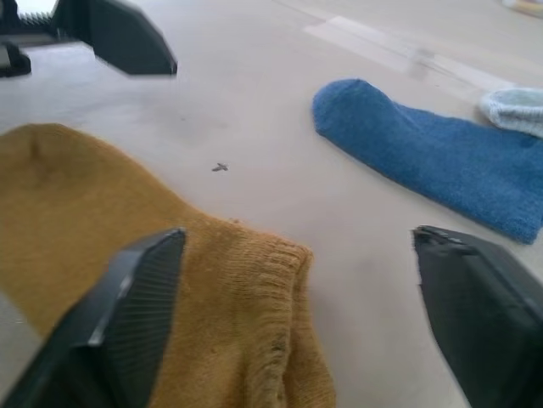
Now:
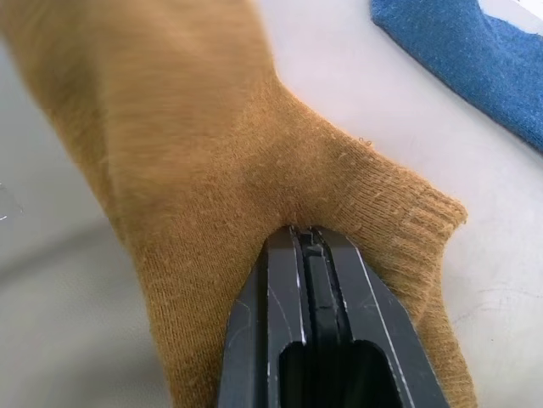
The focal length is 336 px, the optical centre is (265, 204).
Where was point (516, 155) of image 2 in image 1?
[452, 227]
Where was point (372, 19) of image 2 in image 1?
[317, 131]
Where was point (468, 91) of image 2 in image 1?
[403, 179]
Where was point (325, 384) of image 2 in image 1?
out of view
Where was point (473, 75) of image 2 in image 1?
[403, 166]
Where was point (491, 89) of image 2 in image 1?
[420, 175]
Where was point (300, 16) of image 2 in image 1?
[257, 143]
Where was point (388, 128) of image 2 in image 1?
[338, 227]
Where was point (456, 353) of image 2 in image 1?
moved
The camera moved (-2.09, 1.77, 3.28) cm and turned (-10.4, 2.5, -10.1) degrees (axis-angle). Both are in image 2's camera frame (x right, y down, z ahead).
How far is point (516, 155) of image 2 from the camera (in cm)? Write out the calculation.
Match in image 1: (452, 227)
Lens distortion: small
Corrected for the turn = (452, 227) rotated by (10.4, -2.5, 10.1) degrees = (431, 197)
Shift in x = 431 - 516 = -85 px
Pixels from centre = 431 - 265 = 166 px
Depth = (focal length * move right - pixels from centre * move ahead) / shift = (336 * (-2.09) - 166 * 3.28) / (-85) = (-702.24 - 544.48) / (-85) = -1246.72 / (-85) = 14.7 cm
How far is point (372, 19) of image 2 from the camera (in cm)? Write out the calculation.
Match in image 1: (317, 131)
Lens distortion: small
Corrected for the turn = (317, 131) rotated by (10.4, -2.5, 10.1) degrees = (323, 75)
Shift in y = 75 - 19 = 56 px
Pixels from centre = 75 - 204 = -129 px
Depth = (focal length * move down - pixels from centre * move ahead) / shift = (336 * 1.77 - (-129) * 3.28) / 56 = (594.72 - (-423.12)) / 56 = 1017.84 / 56 = 18.2 cm
